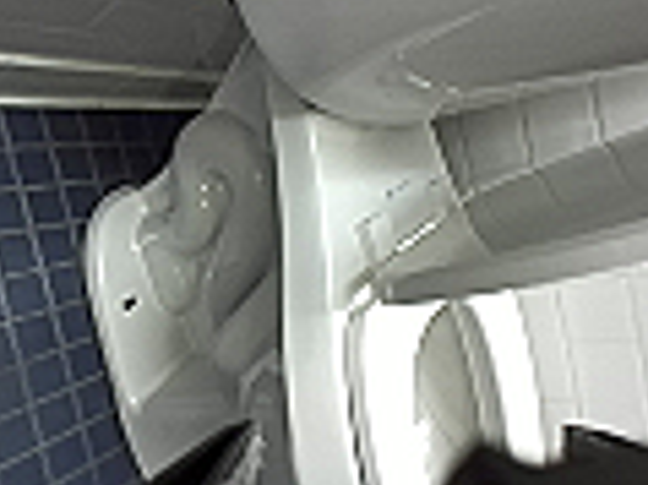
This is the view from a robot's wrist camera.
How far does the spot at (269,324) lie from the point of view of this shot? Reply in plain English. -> The range from the camera to the spot at (269,324) is 19.9in.
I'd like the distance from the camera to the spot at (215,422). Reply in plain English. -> The estimated depth of the spot at (215,422) from the camera is 23.6in.
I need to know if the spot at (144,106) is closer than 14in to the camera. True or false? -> False.
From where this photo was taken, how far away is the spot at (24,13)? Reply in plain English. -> The distance between the lens and the spot at (24,13) is 19.0in.
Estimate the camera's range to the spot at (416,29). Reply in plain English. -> The spot at (416,29) has a depth from the camera of 11.9in.
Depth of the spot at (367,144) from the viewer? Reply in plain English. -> The distance from the camera to the spot at (367,144) is 17.8in.
